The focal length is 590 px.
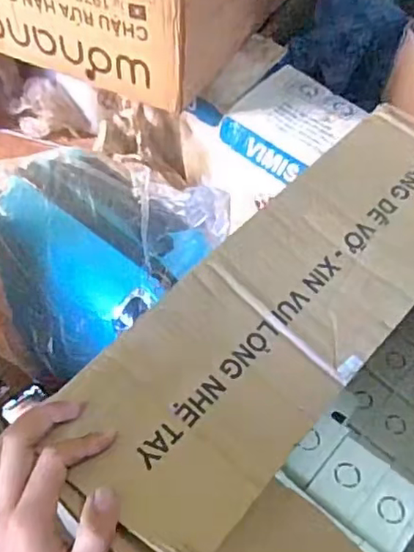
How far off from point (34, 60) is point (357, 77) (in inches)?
31.15

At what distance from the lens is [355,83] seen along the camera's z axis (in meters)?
1.55

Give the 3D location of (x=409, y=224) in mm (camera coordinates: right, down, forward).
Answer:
(173, -42, 517)

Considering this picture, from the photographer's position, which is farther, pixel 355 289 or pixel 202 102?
pixel 202 102

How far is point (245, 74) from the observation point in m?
1.29

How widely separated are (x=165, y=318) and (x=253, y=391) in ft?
0.28

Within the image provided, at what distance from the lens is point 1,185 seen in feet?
2.63

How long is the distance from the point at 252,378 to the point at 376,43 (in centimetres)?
136.5

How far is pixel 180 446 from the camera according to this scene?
383 millimetres

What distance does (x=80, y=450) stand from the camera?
34.7cm

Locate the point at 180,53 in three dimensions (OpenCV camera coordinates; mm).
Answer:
(-48, -389, 1087)

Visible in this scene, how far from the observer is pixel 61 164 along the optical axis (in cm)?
80.1

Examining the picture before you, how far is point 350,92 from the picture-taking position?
154.9 centimetres

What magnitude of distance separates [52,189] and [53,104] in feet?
3.16

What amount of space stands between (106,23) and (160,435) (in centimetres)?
93.8

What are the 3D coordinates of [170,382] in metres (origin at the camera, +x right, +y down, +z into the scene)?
(-0.026, 0.076, 0.409)

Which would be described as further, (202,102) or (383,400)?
(202,102)

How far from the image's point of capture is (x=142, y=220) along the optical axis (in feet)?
2.40

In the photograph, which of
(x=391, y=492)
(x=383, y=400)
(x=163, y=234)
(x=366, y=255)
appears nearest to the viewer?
(x=391, y=492)

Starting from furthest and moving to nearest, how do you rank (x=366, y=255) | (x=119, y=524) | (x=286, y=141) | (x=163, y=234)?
(x=286, y=141) → (x=163, y=234) → (x=366, y=255) → (x=119, y=524)

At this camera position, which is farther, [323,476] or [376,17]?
[376,17]

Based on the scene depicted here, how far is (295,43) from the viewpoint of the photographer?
62.40 inches

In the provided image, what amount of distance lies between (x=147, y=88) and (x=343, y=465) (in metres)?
0.91
